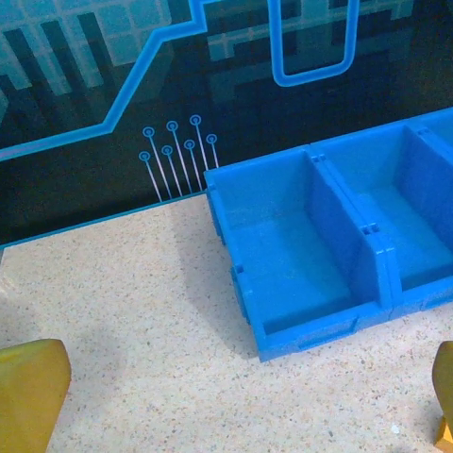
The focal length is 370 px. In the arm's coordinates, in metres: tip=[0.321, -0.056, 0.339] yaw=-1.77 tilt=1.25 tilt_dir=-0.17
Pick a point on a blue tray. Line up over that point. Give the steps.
Blue tray: pixel (353, 231)
Spot straight below the gripper: below the picture
Offset right in the picture ≈ 0.098 m
Offset up in the picture ≈ 0.247 m
Picture right, in the arm's axes = (cos(yaw), sin(yaw)) = (cos(-1.77), sin(-1.77)) = (-0.198, -0.980)
Picture up, in the arm's axes = (-sin(yaw), cos(yaw)) = (0.980, -0.198)
Move = offset right · picture right + offset up · picture up = 0.098 · (-0.198, -0.980) + 0.247 · (0.980, -0.198) = (0.223, -0.145) m
Target = tip + move = (0.321, -0.056) + (0.223, -0.145) = (0.544, -0.201) m
Length of the move = √(0.223² + (-0.145)²) = 0.266 m
Already lined up (within 0.02 m)? 0.266 ≥ 0.02, so no
